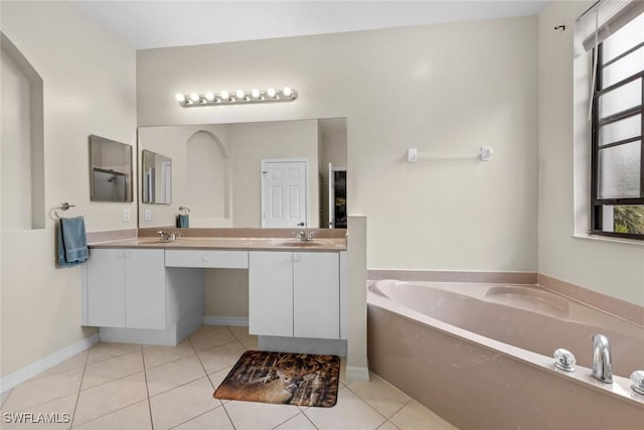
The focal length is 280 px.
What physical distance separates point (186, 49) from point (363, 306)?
8.58ft

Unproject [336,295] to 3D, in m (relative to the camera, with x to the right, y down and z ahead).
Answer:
(0.10, 0.54, 1.88)

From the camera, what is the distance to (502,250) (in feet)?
7.16

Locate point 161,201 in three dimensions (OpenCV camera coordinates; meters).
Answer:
(-1.47, -0.12, 2.58)

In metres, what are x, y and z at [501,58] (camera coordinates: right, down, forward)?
(1.36, -1.19, 2.14)

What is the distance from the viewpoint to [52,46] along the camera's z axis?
188 cm

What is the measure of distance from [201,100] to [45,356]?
216 cm

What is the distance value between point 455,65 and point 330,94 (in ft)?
3.25

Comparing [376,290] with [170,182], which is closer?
[376,290]

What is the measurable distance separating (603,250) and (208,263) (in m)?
2.41

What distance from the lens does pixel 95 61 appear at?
2191 mm

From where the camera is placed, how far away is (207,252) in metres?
2.02

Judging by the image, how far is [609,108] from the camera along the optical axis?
1640 mm

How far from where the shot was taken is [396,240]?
90.1 inches

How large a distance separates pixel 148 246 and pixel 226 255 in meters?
0.62

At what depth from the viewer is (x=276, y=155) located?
2396 mm

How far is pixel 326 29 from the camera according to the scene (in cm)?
228

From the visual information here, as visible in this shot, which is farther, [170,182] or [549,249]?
[170,182]

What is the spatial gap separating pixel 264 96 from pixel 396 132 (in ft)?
3.77

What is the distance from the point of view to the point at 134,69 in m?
2.56

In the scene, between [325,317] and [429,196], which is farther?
[429,196]
